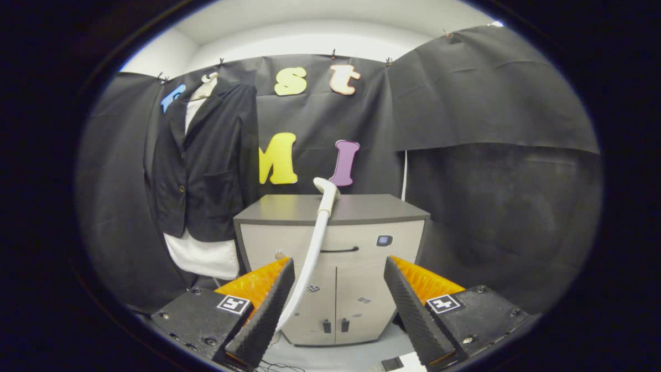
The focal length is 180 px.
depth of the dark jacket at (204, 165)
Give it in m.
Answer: Roughly 0.44 metres
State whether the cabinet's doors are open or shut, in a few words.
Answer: They are shut
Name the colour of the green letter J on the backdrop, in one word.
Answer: Purple
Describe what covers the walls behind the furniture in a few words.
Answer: Black fabric curtains
